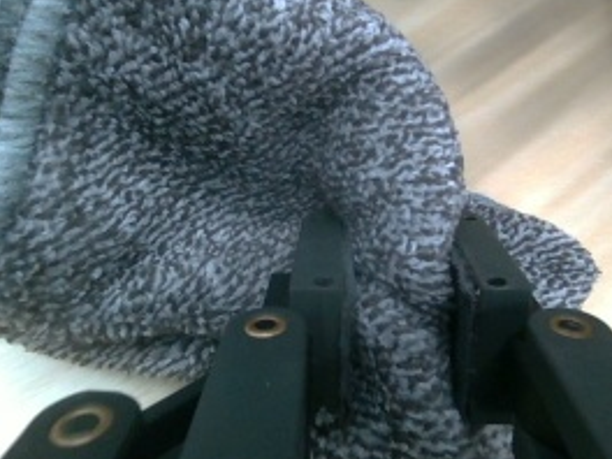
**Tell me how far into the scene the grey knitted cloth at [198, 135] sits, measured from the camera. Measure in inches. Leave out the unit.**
3.5

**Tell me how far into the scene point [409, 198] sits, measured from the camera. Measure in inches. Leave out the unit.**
3.2

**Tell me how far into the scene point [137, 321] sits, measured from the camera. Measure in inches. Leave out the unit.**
3.5

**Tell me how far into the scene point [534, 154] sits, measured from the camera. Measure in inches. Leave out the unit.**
5.9

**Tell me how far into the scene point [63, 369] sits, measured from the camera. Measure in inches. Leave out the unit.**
3.8

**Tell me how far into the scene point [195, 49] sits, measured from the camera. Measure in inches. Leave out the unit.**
3.2

